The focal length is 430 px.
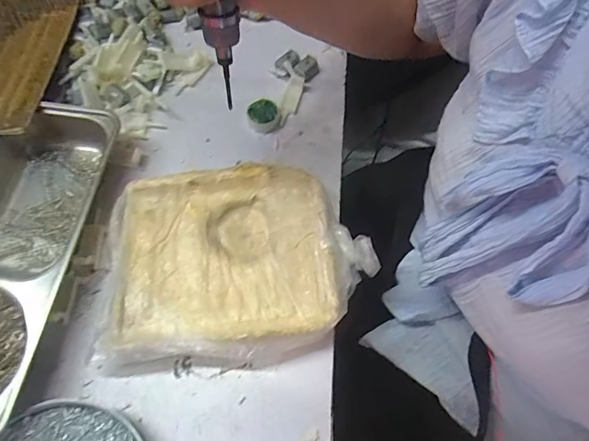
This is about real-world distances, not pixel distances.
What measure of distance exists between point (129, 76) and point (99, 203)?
0.14 metres

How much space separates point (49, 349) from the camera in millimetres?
342

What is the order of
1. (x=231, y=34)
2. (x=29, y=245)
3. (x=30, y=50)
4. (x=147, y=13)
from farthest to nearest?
(x=147, y=13) > (x=30, y=50) > (x=29, y=245) > (x=231, y=34)

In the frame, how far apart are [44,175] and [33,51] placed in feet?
0.43

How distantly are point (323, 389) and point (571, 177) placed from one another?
23.5 centimetres

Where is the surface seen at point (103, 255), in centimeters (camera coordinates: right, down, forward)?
(-16.8, 3.0, 37.5)

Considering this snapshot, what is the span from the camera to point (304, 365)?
35.2cm

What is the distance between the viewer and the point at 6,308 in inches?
12.64

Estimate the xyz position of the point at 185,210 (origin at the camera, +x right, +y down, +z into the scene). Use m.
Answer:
(-0.097, -0.009, 0.379)

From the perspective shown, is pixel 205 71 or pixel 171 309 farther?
pixel 205 71

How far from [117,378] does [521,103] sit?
351 millimetres

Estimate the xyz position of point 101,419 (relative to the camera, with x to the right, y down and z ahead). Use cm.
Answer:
(-14.4, 14.9, 31.8)

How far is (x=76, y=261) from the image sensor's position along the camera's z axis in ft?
1.20

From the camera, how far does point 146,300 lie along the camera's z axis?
0.34 meters

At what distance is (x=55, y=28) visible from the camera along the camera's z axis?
476 millimetres

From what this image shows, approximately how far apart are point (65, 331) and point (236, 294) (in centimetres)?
14.4

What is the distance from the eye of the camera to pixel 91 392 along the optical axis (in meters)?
0.34

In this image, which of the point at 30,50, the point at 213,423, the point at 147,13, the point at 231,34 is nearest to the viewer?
the point at 231,34

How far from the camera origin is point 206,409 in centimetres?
33.6

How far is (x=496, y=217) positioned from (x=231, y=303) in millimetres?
206

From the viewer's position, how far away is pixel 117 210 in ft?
1.22

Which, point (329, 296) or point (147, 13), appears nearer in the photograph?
point (329, 296)

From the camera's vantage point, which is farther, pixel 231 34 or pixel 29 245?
pixel 29 245
